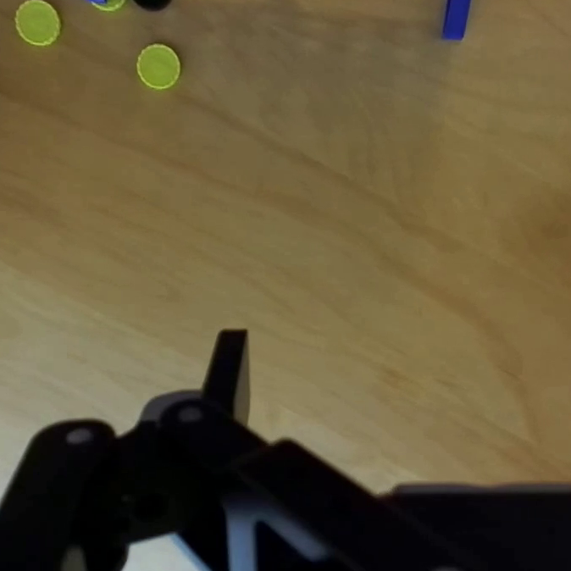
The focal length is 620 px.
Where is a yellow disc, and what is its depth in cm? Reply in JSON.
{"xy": [36, 14], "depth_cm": 46.1}
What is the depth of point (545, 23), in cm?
46.4
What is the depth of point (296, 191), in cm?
48.9
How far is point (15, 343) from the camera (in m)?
0.515
